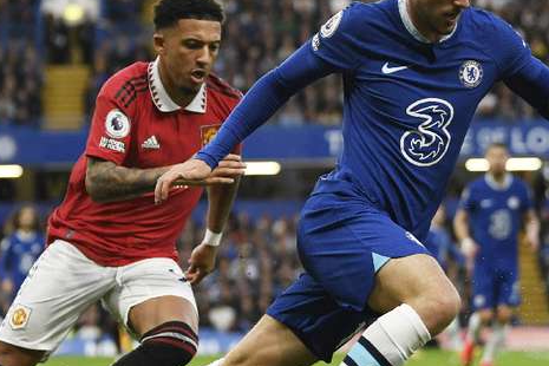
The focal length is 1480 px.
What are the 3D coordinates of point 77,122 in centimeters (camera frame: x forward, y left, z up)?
(3264, 434, 134)

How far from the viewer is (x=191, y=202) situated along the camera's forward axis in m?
7.10

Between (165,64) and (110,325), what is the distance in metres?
20.0

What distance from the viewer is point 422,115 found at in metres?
5.73

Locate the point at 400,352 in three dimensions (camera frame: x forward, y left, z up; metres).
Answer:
(5.23, -0.45, -0.60)

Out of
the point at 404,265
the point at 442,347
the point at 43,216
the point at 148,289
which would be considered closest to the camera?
the point at 404,265

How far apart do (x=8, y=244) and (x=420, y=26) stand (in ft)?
47.1

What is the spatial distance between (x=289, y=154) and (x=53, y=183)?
6.22m

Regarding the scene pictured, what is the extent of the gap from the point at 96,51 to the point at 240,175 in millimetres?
29806

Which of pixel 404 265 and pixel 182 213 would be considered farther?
pixel 182 213

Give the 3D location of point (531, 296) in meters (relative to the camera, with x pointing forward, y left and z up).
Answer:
(31.70, -5.55, -2.46)

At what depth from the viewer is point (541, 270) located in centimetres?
3157

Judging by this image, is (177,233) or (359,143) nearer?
(359,143)

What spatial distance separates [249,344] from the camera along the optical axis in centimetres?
569

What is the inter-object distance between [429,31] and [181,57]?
1.37 m

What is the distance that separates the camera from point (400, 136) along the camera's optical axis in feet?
18.8

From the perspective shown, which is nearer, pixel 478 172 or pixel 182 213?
pixel 182 213

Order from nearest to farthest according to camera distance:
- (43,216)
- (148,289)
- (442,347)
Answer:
(148,289)
(442,347)
(43,216)

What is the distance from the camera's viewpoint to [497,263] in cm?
1561

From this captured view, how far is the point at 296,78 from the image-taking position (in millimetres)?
5717

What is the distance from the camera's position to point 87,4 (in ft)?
121

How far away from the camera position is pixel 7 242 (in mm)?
19523

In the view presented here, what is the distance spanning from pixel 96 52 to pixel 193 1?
28.9m
